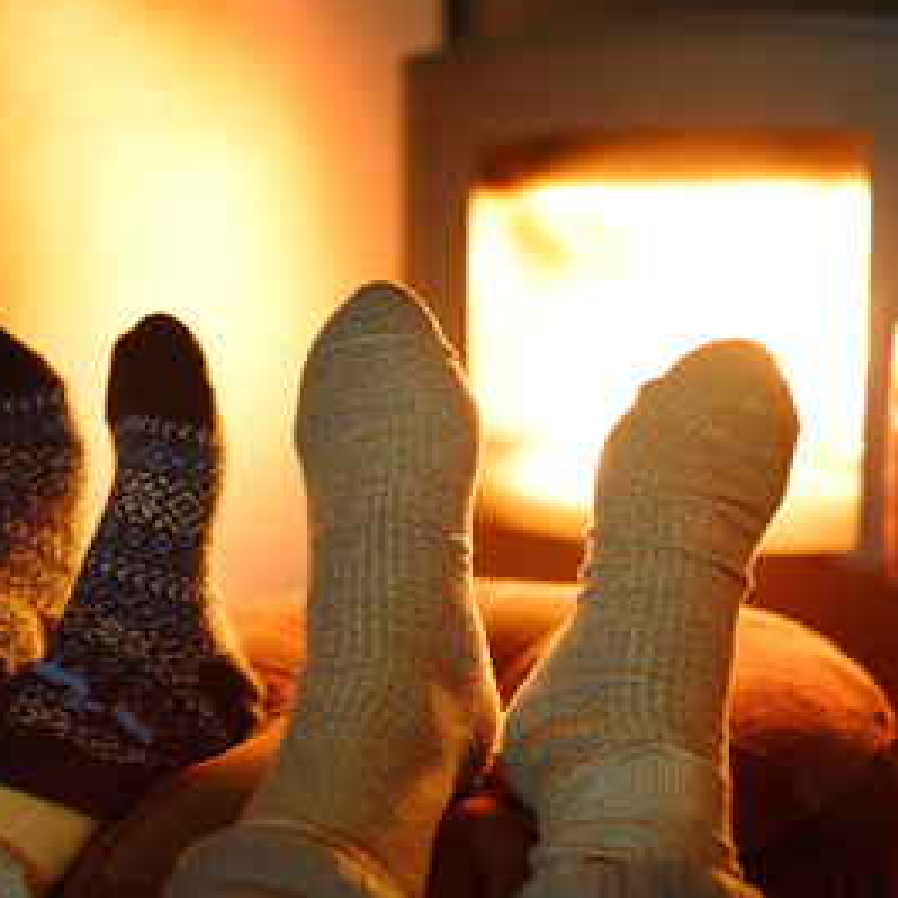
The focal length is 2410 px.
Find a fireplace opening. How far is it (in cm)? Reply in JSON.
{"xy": [666, 295], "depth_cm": 170.9}
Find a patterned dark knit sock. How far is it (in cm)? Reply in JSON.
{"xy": [136, 605], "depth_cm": 122.2}
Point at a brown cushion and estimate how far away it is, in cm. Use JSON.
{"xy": [481, 852], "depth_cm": 108.9}
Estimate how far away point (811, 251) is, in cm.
164.9
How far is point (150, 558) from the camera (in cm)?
124.5
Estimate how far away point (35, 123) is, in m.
1.658
